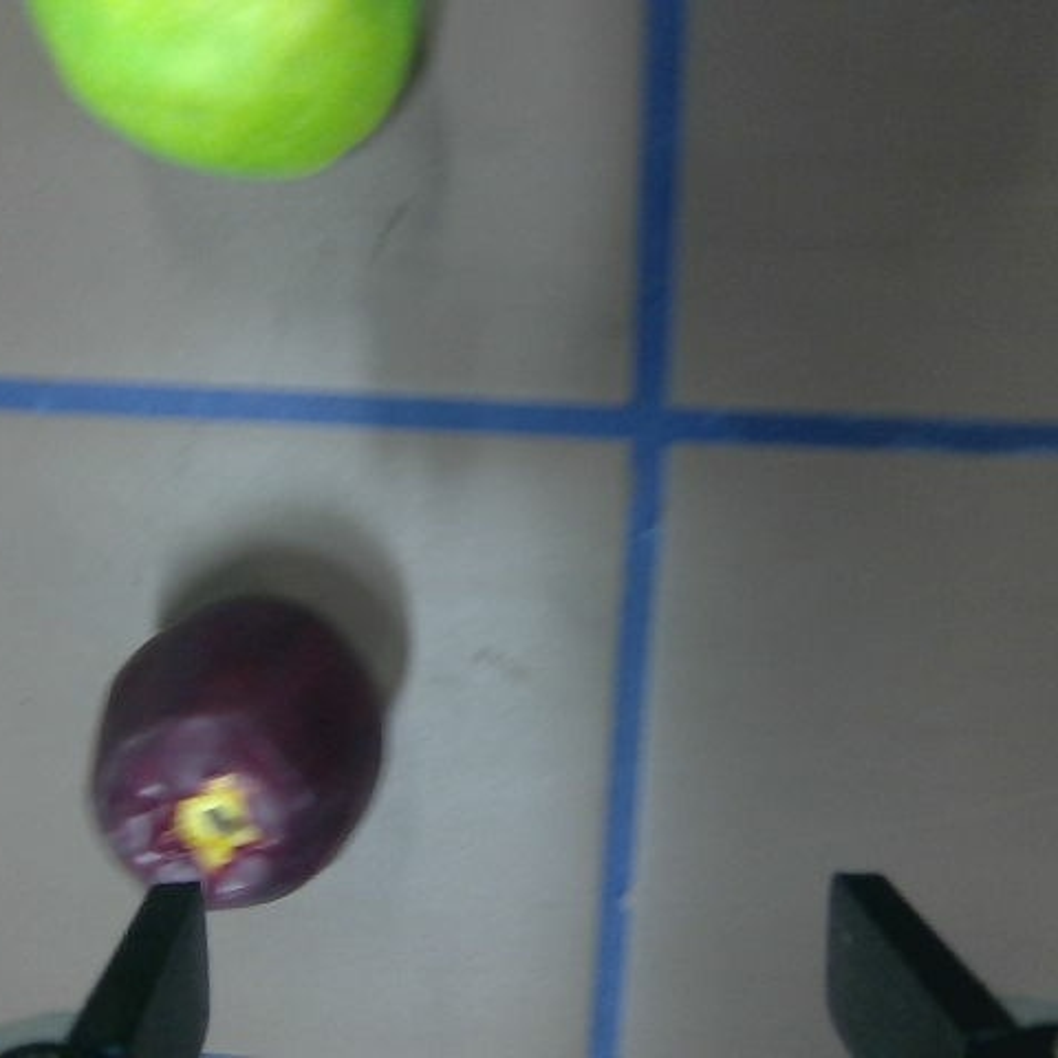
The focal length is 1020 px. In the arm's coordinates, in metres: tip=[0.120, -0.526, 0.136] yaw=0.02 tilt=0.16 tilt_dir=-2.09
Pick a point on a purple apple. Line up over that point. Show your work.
Purple apple: pixel (236, 765)
Going straight down, the gripper lands at: (516, 611)
Offset right in the image ≈ -0.067 m
Offset up in the image ≈ -0.020 m
Image right, in the arm's axes = (cos(yaw), sin(yaw)) = (cos(0.02), sin(0.02)) = (1.000, 0.020)
Image up, in the arm's axes = (-sin(yaw), cos(yaw)) = (-0.020, 1.000)
Move = offset right * image right + offset up * image up = -0.067 * (1.000, 0.020) + (-0.020) * (-0.020, 1.000) = (-0.067, -0.021) m
New position = tip + move = (0.120, -0.526) + (-0.067, -0.021) = (0.053, -0.547) m
Distance to move = sqrt((-0.067)^2 + (-0.021)^2) = 0.070 m
Lined up before the move (within 0.02 m)? 0.070 >= 0.02, so no
